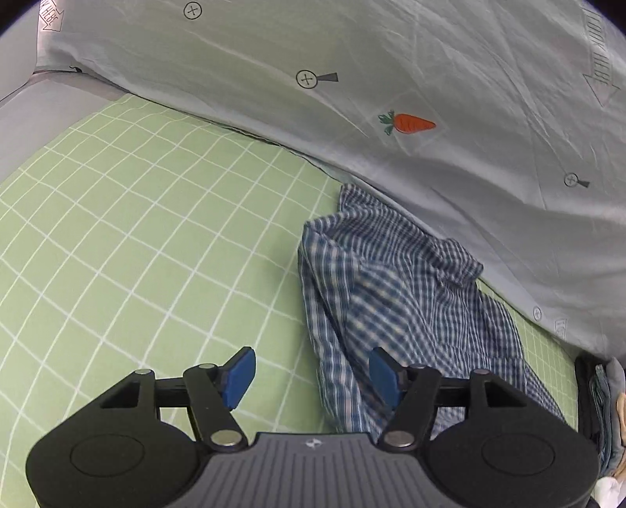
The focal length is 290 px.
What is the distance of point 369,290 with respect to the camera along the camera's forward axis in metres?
0.195

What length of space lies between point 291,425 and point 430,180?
35.5 cm

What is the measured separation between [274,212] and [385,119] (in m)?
0.189

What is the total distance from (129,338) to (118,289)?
0.039 m

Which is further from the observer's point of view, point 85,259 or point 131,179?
point 131,179

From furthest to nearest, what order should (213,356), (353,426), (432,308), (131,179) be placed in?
(432,308) → (131,179) → (213,356) → (353,426)

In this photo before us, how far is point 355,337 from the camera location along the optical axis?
188 mm

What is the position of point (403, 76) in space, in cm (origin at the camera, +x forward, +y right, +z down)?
(26.5, 10.5, -23.5)

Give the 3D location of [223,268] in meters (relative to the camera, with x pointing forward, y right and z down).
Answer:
(0.231, -0.073, -0.010)

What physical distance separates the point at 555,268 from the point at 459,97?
1.207 ft

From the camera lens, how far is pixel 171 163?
25.9cm

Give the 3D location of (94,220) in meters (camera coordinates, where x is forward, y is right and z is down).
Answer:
(0.197, -0.187, -0.051)

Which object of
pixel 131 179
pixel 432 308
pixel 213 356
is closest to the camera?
pixel 213 356

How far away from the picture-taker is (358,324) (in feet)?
0.624

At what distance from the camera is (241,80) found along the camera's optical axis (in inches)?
11.74

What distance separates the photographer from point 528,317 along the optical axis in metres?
0.429

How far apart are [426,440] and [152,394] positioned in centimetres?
7.7

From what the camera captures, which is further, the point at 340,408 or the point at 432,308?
the point at 432,308

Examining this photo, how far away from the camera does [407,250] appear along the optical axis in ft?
1.014

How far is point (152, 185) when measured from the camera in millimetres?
237

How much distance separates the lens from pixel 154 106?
0.292 metres

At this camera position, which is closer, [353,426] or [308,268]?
[353,426]

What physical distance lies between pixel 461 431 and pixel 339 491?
33 millimetres
